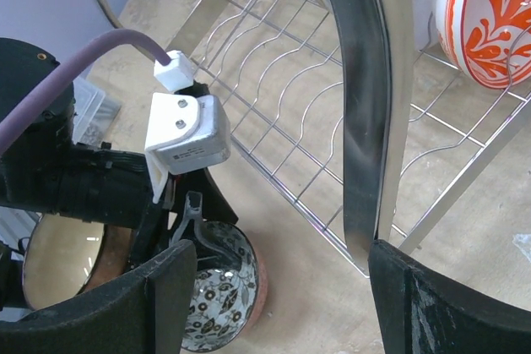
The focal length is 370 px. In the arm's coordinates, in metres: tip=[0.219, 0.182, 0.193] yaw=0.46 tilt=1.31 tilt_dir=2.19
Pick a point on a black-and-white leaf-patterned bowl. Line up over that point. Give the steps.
Black-and-white leaf-patterned bowl: pixel (230, 289)
Going straight down, the gripper lands at: (400, 297)
Gap right in the image ≈ -0.119 m
Gap up in the image ≈ 0.007 m
Image right, in the arm's axes = (cos(yaw), sin(yaw)) = (cos(0.46), sin(0.46)) = (0.896, 0.444)
Image up, in the arm's axes = (-sin(yaw), cos(yaw)) = (-0.444, 0.896)
Move = gap right * image right + gap up * image up = -0.119 * (0.896, 0.444) + 0.007 * (-0.444, 0.896) = (-0.110, -0.047) m
Target = tip + move = (0.219, 0.182) + (-0.110, -0.047) = (0.109, 0.135) m
Distance to move = sqrt((-0.110)^2 + (-0.047)^2) = 0.120 m
Lined up before moving (within 0.02 m)? 0.120 >= 0.02, so no
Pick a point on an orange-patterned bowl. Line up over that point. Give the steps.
Orange-patterned bowl: pixel (481, 25)
Going straight down, the gripper lands at: (400, 297)
Gap right in the image ≈ 0.093 m
Gap up in the image ≈ 0.152 m
Image right, in the arm's axes = (cos(yaw), sin(yaw)) = (cos(0.46), sin(0.46)) = (0.896, 0.444)
Image up, in the arm's axes = (-sin(yaw), cos(yaw)) = (-0.444, 0.896)
Move = gap right * image right + gap up * image up = 0.093 * (0.896, 0.444) + 0.152 * (-0.444, 0.896) = (0.016, 0.177) m
Target = tip + move = (0.219, 0.182) + (0.016, 0.177) = (0.235, 0.359) m
Distance to move = sqrt(0.016^2 + 0.177^2) = 0.178 m
Lined up before moving (within 0.02 m)? 0.178 >= 0.02, so no
